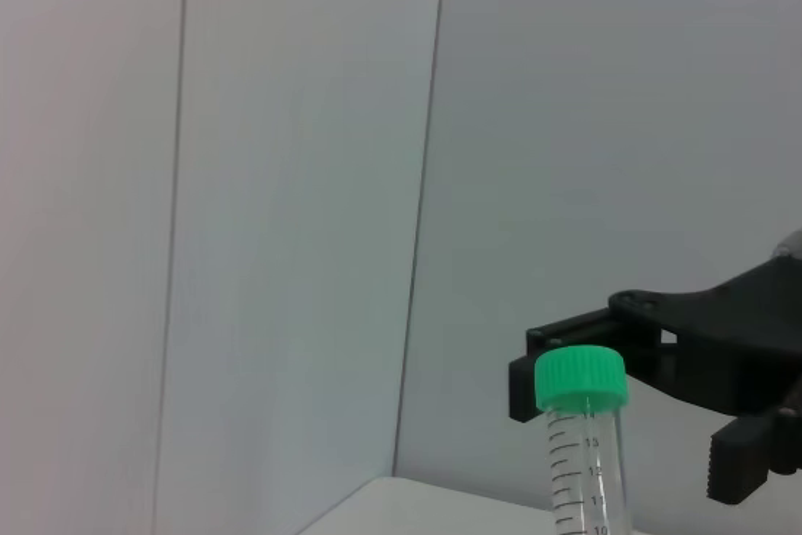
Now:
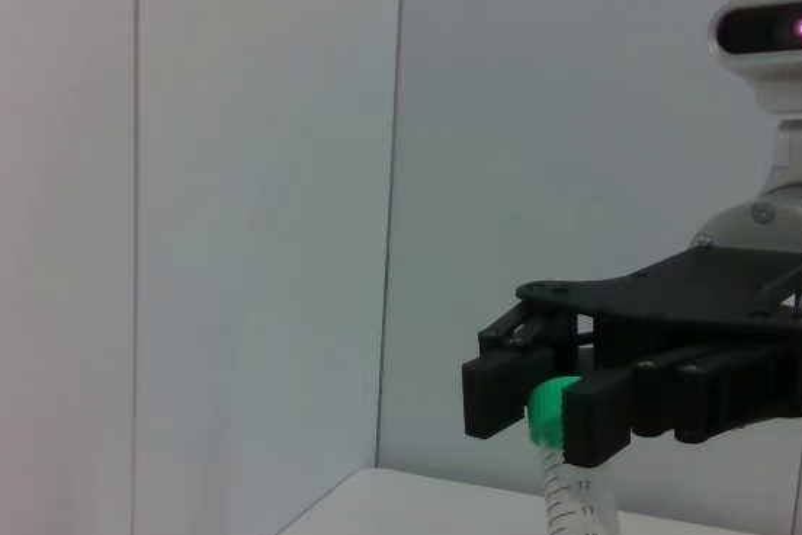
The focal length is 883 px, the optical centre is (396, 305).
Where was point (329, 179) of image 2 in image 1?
[363, 185]
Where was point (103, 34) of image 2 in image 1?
[159, 30]
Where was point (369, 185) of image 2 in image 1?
[402, 193]
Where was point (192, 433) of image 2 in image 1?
[219, 430]
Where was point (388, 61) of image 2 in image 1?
[427, 72]
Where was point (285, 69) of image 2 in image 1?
[328, 74]
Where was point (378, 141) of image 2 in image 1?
[413, 151]
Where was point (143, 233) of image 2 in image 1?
[184, 228]
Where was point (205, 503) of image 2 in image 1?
[227, 500]
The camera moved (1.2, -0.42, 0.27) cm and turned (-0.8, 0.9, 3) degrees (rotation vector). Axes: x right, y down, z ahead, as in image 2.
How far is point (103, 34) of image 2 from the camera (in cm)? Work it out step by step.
Match in image 1: (159, 30)
Lens distortion: small
Corrected for the turn = (159, 30) rotated by (0.8, -0.9, -3) degrees = (128, 28)
Shift in x = 128 - 103 = 25 px
Pixels from centre = 128 - 396 = -268 px
Depth = (focal length * move right - pixels from centre * move ahead) / shift = (883 * 1.2 - (-268) * 0.27) / 25 = (1059.6 - (-72.36)) / 25 = 1131.96 / 25 = 45.3 cm
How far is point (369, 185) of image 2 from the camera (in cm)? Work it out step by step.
Match in image 1: (402, 193)
Lens distortion: small
Corrected for the turn = (402, 193) rotated by (0.8, -0.9, -3) degrees = (382, 181)
Shift in x = 382 - 369 = 13 px
Pixels from centre = 382 - 396 = -14 px
Depth = (focal length * move right - pixels from centre * move ahead) / shift = (883 * 1.2 - (-14) * 0.27) / 13 = (1059.6 - (-3.78)) / 13 = 1063.38 / 13 = 81.8 cm
